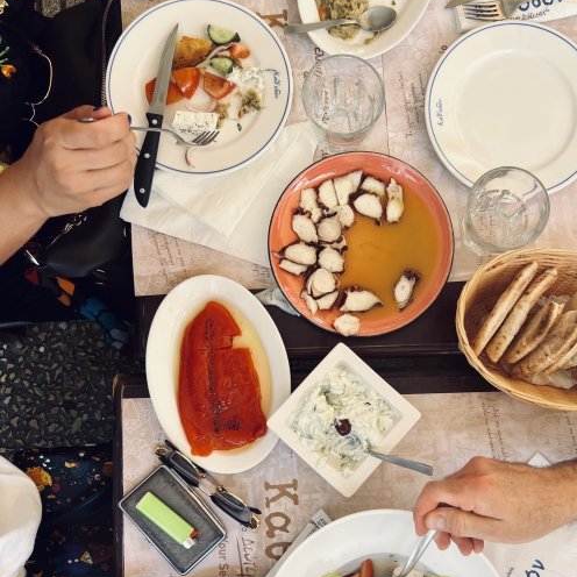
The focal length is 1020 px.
1. is the knife at <155, 121> over 40 mm wide
no
2. Roughly how long would you say the white paper napkin at <226, 200> is? Use a full sentence.
From one end to the other, the white paper napkin at <226, 200> is roughly 228 mm.
3. The knife at <155, 121> is how far from the wicker bread basket at <563, 284>? Use a full sentence.
The distance from the wicker bread basket at <563, 284> to the knife at <155, 121> is 498 mm.
4. The length of the knife at <155, 121> is what? Use a full sentence.
Taking its longest dimension, the knife at <155, 121> measures about 209 mm.
